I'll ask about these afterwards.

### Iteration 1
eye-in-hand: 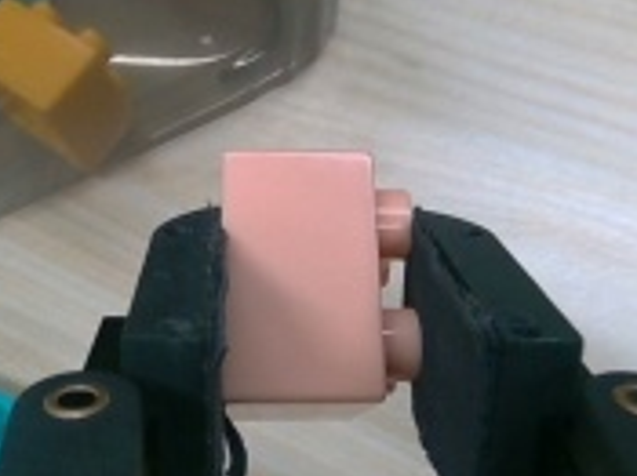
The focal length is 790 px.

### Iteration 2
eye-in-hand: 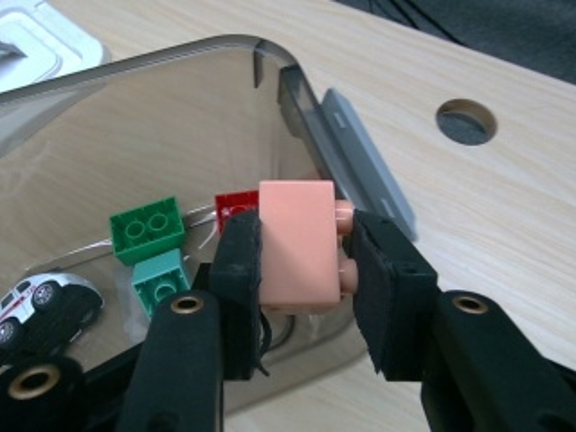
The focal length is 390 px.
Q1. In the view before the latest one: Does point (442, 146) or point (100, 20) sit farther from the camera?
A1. point (442, 146)

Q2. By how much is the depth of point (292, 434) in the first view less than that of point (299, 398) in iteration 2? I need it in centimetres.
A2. 6.2 cm

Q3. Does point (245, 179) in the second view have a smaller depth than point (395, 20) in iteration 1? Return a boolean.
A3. false

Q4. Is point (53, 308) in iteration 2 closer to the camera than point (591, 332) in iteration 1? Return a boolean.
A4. false

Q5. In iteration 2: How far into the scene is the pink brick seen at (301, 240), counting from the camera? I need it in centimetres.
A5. 10.2 cm

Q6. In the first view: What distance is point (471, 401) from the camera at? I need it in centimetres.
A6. 7.8 cm

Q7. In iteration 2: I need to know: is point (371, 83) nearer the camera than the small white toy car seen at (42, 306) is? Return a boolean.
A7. false

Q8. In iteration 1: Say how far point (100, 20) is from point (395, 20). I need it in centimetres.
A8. 9.4 cm

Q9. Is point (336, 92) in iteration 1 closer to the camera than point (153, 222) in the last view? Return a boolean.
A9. true

